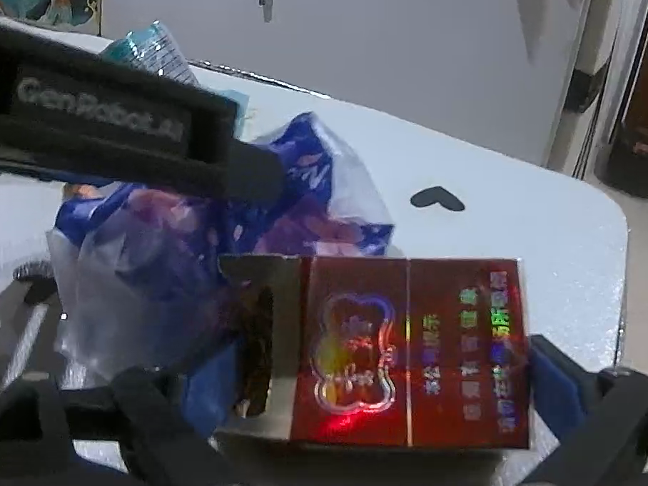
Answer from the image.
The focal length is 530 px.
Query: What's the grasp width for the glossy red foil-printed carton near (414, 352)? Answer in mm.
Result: Approx. 53 mm
